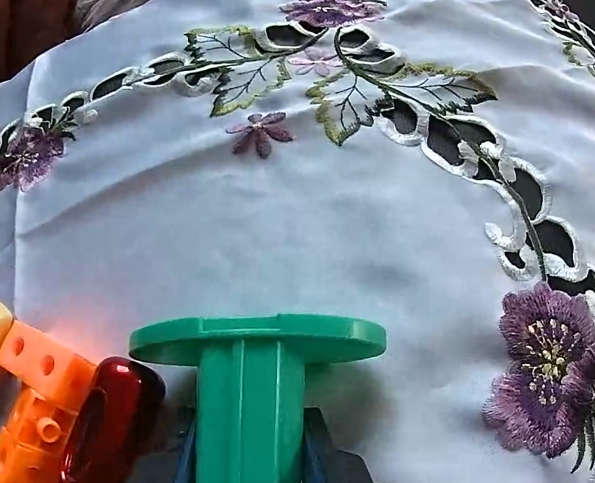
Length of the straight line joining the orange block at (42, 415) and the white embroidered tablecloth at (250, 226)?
Looks like 4.1 in.
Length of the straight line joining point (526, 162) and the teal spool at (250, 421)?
Looks like 6.2 in.
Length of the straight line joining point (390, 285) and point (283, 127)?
Looks like 3.4 in.
